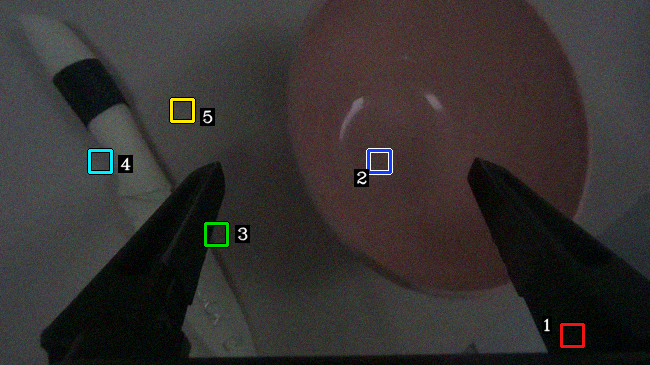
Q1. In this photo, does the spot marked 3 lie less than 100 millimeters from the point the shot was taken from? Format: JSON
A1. {"value": false}

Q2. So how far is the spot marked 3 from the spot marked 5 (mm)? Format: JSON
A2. {"value_mm": 71}

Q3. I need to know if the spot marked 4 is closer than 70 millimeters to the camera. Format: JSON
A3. {"value": false}

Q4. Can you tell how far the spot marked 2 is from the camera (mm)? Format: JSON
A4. {"value_mm": 204}

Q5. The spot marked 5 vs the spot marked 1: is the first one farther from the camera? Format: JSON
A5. {"value": true}

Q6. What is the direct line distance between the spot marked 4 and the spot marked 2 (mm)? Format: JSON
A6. {"value_mm": 151}

